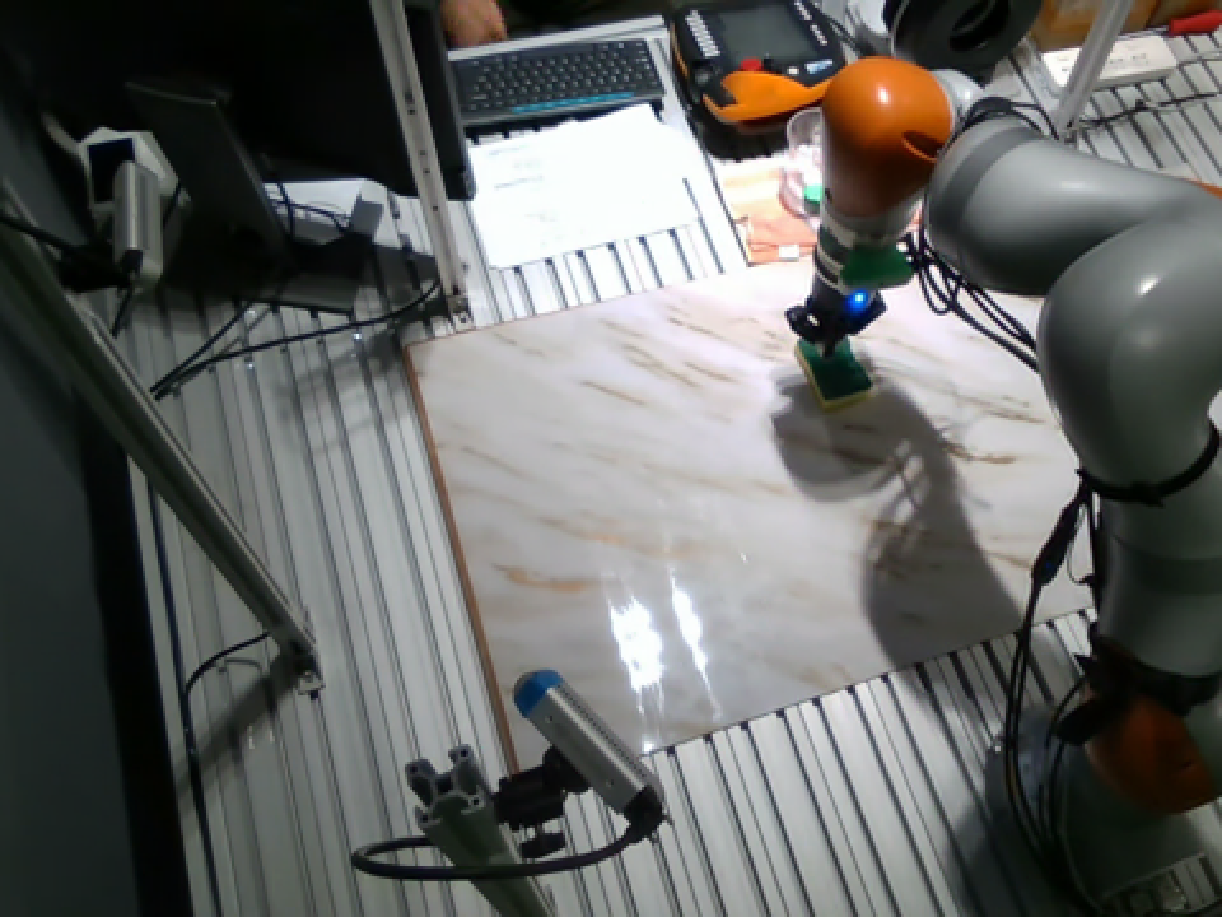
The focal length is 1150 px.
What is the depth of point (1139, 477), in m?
0.851
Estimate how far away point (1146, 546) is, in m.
0.900
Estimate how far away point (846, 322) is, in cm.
138.1
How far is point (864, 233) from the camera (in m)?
1.192
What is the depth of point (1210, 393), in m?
0.824
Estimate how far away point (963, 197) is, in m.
0.958
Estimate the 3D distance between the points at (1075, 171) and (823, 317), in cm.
48.7
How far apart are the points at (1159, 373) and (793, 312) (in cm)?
62.5
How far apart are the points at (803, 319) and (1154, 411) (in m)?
0.617
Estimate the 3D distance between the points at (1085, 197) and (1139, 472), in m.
0.225
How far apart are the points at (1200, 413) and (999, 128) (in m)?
0.308
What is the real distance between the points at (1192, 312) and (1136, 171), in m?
0.178
